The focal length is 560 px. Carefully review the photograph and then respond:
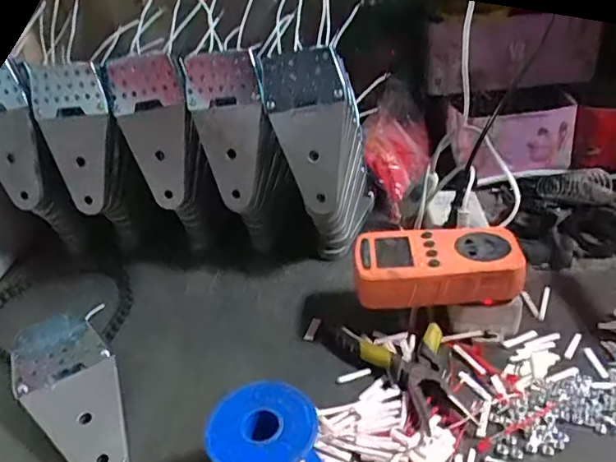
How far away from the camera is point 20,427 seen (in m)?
0.405

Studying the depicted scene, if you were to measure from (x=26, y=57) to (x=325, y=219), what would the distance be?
0.997 ft

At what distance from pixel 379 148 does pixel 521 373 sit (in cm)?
30.1

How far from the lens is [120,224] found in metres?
0.590

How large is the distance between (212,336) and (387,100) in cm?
33.9

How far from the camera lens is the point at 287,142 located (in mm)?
476

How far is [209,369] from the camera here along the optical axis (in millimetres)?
451

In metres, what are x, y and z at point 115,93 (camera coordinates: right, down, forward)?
(-0.173, -0.123, 0.505)

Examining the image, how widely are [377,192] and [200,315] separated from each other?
0.234 m

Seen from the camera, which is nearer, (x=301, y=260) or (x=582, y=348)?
(x=582, y=348)

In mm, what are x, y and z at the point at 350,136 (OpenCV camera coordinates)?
(38, -85, 506)

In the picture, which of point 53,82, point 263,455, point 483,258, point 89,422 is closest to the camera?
point 263,455

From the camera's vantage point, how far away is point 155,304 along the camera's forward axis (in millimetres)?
519

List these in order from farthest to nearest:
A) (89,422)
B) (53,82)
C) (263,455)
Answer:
(53,82), (89,422), (263,455)

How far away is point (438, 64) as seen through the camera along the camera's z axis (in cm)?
64.8

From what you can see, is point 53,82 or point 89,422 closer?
point 89,422

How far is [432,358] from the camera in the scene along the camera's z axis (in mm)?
418

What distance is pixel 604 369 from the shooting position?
41.0 cm

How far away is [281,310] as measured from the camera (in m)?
0.503

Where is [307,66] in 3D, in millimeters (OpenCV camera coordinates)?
(0, -132, 453)

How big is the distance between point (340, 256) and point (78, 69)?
294 mm

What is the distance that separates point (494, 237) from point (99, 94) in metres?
0.359

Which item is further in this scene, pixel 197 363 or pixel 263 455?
pixel 197 363
